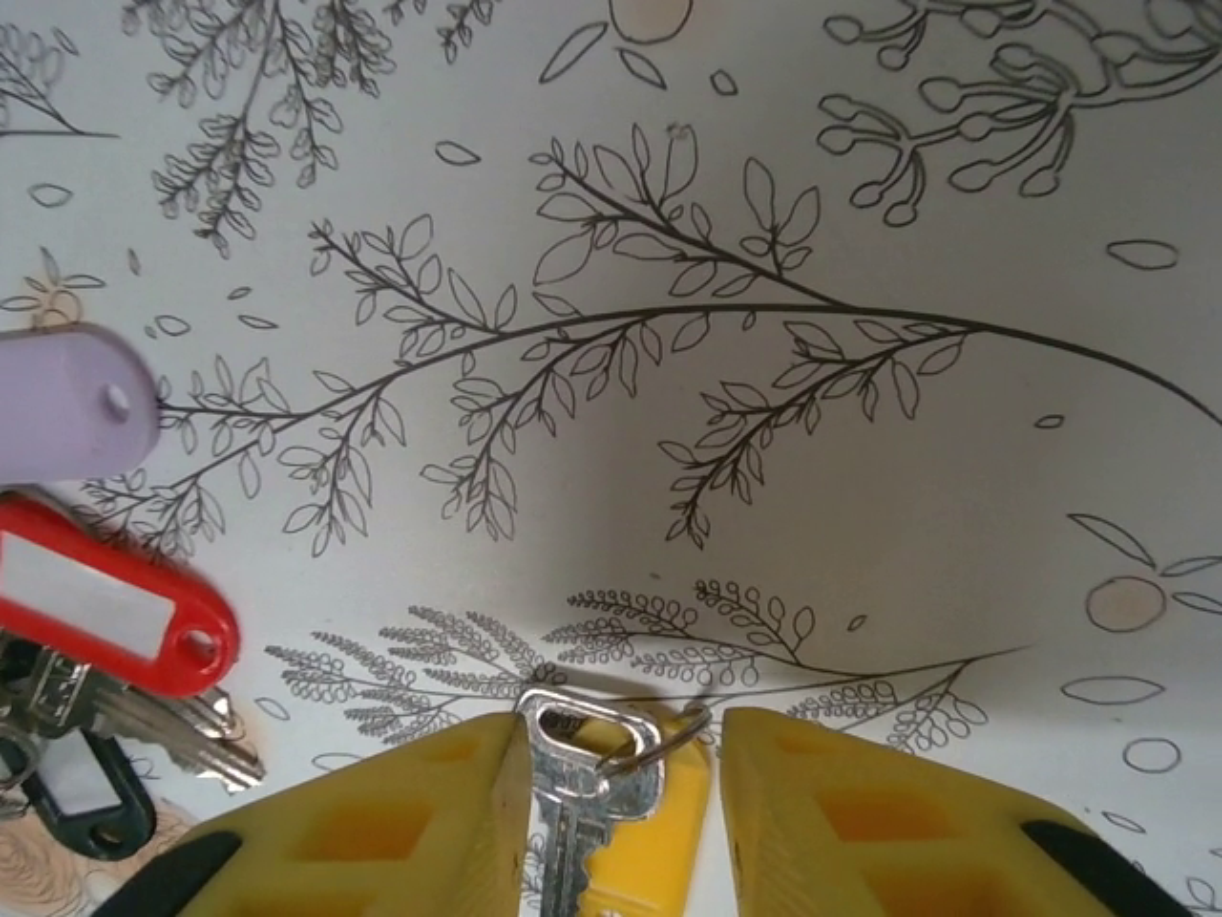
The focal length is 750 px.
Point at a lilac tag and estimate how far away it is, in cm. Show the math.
Pixel: (67, 402)
Opposite edges: (75, 323), (82, 480)
Span in pixels = √((82 - 75)² + (480 - 323)²) = 157 px
Physical span ≈ 2.5 cm
Distance from the camera = focal length · physical span / span in pixels = 750 · 2.5 / 157 = 11.9 cm
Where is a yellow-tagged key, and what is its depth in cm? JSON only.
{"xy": [569, 755], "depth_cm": 11.4}
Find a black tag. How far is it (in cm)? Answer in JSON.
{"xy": [77, 793], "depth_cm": 14.1}
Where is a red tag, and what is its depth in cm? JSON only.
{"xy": [115, 612], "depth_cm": 12.2}
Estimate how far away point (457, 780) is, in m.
0.071
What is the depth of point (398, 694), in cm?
11.9
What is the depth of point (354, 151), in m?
0.092
